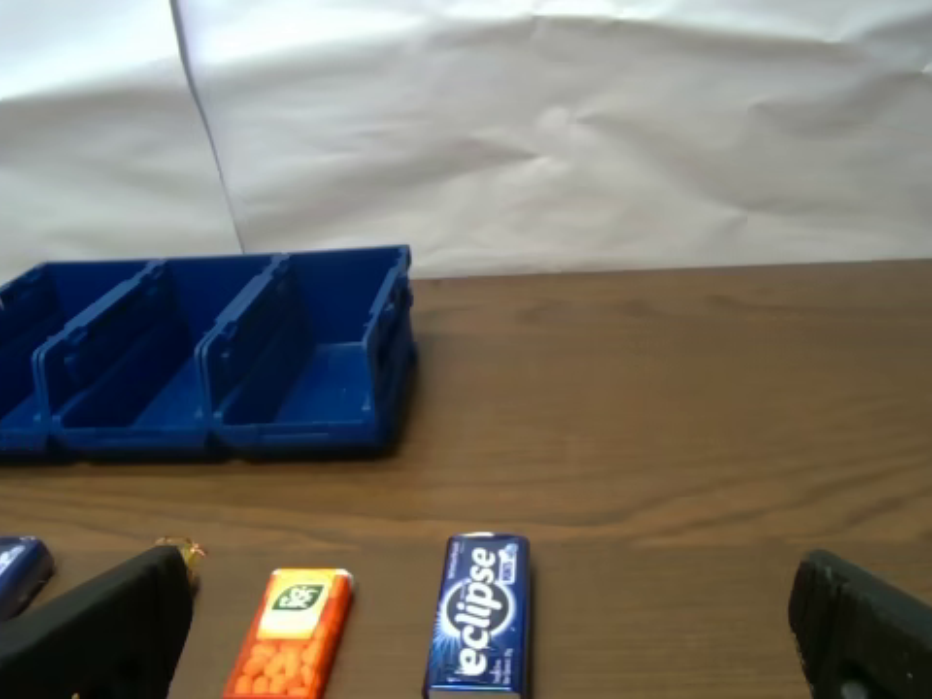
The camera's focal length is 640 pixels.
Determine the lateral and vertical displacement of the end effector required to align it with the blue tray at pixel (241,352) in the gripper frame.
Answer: 16.2 cm to the left, 11.0 cm down.
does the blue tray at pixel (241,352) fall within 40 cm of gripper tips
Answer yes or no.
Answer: Yes.
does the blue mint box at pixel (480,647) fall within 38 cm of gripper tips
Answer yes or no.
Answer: Yes.
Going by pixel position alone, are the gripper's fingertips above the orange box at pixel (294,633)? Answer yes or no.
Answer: Yes.
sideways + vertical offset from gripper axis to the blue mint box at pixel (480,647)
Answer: 0.8 cm to the left, 14.5 cm down.
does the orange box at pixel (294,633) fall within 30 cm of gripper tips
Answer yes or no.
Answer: Yes.
